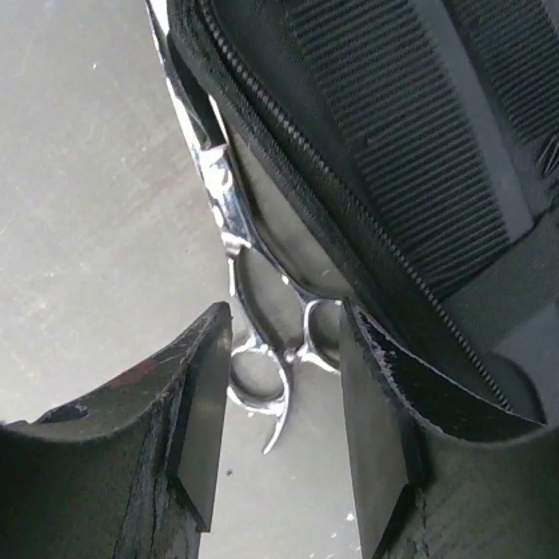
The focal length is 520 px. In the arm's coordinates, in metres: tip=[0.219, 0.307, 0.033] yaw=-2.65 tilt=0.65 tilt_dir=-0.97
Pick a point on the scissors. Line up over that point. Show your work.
Scissors: at (199, 118)
Where the gripper would land: (292, 290)
Offset right in the image ≈ -0.027 m
Offset up in the image ≈ 0.054 m
Image right, in the arm's axes = (cos(yaw), sin(yaw)) = (cos(-2.65), sin(-2.65)) = (-0.882, -0.472)
Image up, in the arm's axes = (-sin(yaw), cos(yaw)) = (0.472, -0.882)
Move = offset right · image right + offset up · image up = -0.027 · (-0.882, -0.472) + 0.054 · (0.472, -0.882) = (0.049, -0.035) m
Target = tip + move = (0.219, 0.307) + (0.049, -0.035) = (0.268, 0.272) m
Distance to move = √(0.049² + (-0.035)²) = 0.060 m
Lined up already (within 0.02 m)? 0.060 ≥ 0.02, so no
